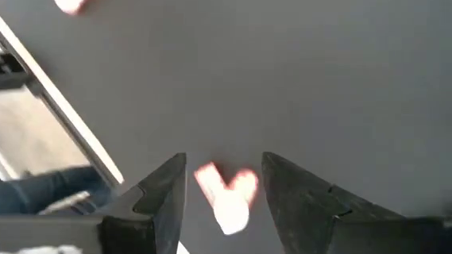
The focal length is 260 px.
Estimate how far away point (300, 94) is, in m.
0.224
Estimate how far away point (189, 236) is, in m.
0.299
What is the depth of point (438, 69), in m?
0.185
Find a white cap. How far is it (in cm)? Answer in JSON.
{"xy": [230, 203], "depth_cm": 23.9}
